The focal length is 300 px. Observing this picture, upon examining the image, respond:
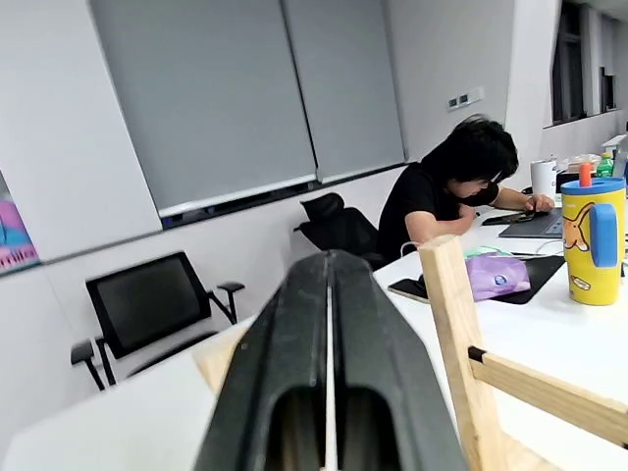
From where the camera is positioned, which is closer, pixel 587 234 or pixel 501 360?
pixel 501 360

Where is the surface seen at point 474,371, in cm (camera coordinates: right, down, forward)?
(10.3, 8.1, 19.7)

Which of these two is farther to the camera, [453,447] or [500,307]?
[500,307]

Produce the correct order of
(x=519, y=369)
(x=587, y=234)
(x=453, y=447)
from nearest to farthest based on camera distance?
1. (x=453, y=447)
2. (x=519, y=369)
3. (x=587, y=234)

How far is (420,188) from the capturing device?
1061mm

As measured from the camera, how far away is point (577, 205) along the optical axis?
461 mm

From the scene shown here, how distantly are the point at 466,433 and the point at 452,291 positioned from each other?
0.11 metres

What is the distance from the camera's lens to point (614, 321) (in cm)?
43.4

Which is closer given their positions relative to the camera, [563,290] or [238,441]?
[238,441]

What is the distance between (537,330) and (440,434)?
1.738 ft

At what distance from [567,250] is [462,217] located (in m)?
0.62

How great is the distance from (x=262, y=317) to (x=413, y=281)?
0.71 meters

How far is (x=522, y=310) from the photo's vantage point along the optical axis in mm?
520

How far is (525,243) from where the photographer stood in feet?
2.58

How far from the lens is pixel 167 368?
62.1cm

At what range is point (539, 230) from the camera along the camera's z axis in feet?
2.81

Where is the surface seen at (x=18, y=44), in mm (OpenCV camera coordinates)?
(-1235, -842, 1175)

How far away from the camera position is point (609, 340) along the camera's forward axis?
40.0 centimetres

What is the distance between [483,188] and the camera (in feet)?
3.52

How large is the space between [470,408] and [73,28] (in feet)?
6.30

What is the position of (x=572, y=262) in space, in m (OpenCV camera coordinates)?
(0.420, 0.021, 0.491)

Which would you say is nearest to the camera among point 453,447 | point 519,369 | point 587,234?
point 453,447

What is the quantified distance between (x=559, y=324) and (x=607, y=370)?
0.366 ft
